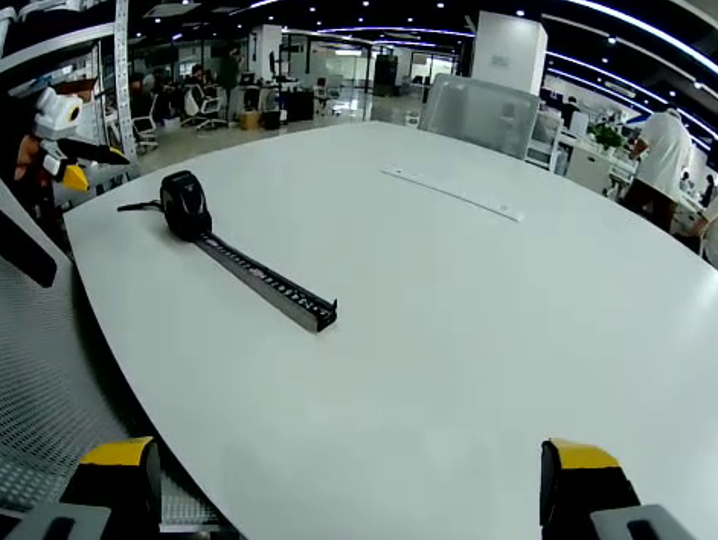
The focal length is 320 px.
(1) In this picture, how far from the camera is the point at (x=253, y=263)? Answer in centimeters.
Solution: Approximately 34.7cm.
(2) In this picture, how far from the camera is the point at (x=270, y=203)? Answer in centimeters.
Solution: 50.7cm.
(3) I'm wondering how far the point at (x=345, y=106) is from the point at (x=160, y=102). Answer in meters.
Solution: Just about 3.236m.
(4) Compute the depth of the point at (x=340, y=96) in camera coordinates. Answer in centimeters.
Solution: 566.9cm from the camera.
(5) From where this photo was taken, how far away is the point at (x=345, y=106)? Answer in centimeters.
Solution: Around 530.3cm.
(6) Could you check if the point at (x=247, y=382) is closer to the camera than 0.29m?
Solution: Yes.
